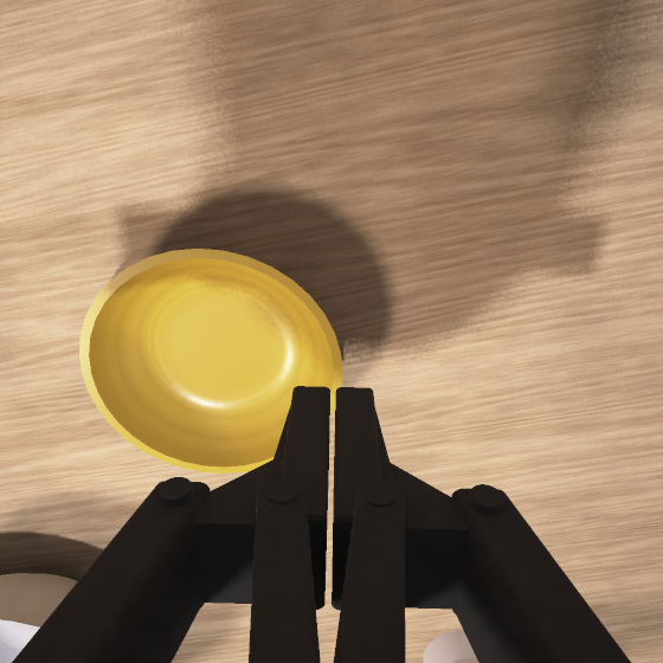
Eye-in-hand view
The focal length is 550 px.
between pixel (x=597, y=147) and the bowl at (x=205, y=356) which is further from camera
the bowl at (x=205, y=356)
Need depth of pixel (x=224, y=308) from the camera.
18.6 cm
Pick the nearer of pixel (x=235, y=611) and pixel (x=413, y=404).
pixel (x=413, y=404)
How far is pixel (x=161, y=24) from me, looking through this camera?
15.1 cm
